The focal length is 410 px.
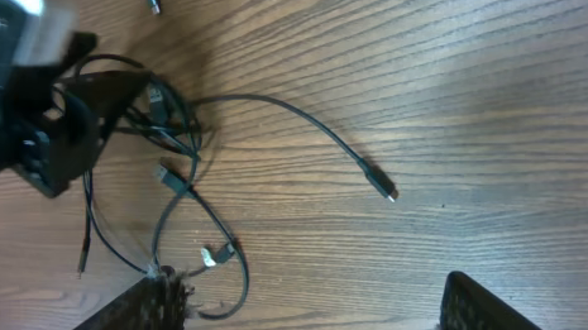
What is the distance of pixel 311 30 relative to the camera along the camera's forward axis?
31.3cm

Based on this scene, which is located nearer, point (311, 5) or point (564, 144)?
point (564, 144)

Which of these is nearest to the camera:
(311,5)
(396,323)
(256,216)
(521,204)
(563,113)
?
(563,113)

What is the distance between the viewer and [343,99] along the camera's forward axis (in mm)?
317

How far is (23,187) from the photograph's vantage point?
53.6 centimetres

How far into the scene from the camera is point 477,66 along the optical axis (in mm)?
268

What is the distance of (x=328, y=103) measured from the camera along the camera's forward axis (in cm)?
32.3

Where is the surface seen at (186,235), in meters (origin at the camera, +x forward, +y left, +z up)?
(0.431, 0.109, -0.072)

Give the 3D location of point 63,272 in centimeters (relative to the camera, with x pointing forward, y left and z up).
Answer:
(54.5, 29.1, -13.6)

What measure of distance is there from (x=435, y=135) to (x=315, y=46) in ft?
0.376

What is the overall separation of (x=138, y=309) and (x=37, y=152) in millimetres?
202

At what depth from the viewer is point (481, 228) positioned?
29.6 cm

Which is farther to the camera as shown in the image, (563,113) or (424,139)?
(424,139)

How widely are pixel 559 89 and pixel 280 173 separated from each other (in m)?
0.221

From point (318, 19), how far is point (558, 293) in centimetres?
26.6

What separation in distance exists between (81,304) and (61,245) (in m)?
0.080

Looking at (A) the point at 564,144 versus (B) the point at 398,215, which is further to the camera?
(B) the point at 398,215

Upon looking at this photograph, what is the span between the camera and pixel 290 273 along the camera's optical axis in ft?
1.263

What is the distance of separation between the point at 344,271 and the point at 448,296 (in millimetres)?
273

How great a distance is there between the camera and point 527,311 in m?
0.297

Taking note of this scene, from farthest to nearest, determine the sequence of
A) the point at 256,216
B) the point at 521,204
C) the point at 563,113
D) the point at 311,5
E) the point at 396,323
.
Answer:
the point at 256,216 → the point at 396,323 → the point at 311,5 → the point at 521,204 → the point at 563,113

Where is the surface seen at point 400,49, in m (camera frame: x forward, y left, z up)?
(0.288, -0.077, 0.083)

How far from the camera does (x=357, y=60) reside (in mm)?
303
